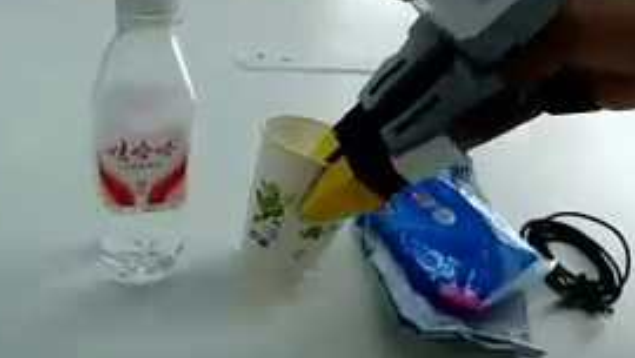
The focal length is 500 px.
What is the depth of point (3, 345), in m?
0.243
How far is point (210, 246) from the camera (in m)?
0.335
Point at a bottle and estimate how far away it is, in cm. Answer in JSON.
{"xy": [142, 88], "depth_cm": 22.0}
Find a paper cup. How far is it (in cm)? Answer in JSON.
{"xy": [283, 243], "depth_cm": 29.4}
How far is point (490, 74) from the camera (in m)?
0.198
